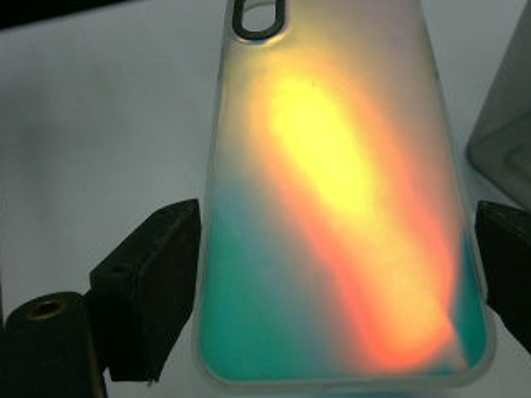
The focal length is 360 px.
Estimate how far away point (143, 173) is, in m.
0.201
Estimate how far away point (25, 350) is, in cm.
5.1
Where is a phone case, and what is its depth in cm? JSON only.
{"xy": [341, 309], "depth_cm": 8.4}
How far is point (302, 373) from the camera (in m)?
0.080
